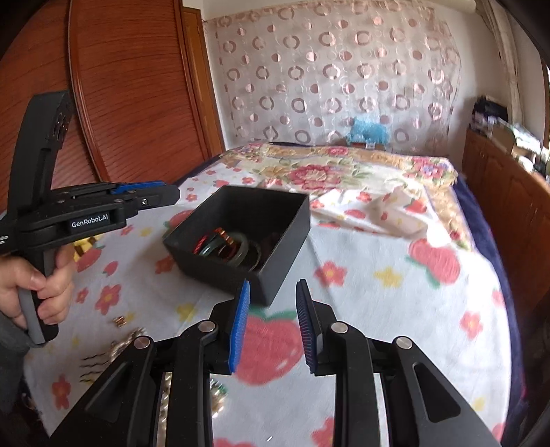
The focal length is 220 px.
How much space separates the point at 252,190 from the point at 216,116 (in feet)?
7.17

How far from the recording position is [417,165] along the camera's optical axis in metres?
0.99

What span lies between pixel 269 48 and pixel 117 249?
204.7 centimetres

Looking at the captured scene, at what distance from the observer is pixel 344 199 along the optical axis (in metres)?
0.81

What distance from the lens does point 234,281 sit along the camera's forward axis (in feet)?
0.62

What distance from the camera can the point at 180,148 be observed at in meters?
1.10

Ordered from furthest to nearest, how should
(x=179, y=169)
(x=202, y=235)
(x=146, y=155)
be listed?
1. (x=179, y=169)
2. (x=146, y=155)
3. (x=202, y=235)

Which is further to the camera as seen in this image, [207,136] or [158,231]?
[207,136]

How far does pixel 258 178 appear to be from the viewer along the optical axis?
1.07m

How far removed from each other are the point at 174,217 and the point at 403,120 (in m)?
1.93

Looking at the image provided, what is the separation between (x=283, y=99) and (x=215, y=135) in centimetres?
82.3

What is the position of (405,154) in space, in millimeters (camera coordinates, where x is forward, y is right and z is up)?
(1607, 1171, 635)

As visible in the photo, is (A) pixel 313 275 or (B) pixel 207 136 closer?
(A) pixel 313 275

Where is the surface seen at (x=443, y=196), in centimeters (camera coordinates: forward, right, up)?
(76.7, 77.9, 13.4)

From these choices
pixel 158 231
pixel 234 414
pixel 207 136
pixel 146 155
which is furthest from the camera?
pixel 207 136

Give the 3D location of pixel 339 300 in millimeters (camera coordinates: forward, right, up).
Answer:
(195, 63, -75)

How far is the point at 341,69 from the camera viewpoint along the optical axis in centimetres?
143.4

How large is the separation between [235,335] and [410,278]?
0.21 metres

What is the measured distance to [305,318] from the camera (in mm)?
88

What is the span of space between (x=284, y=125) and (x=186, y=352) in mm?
2145

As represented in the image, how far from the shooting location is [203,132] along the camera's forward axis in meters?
1.24

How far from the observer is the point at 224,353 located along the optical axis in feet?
0.21

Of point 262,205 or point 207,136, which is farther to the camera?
point 207,136
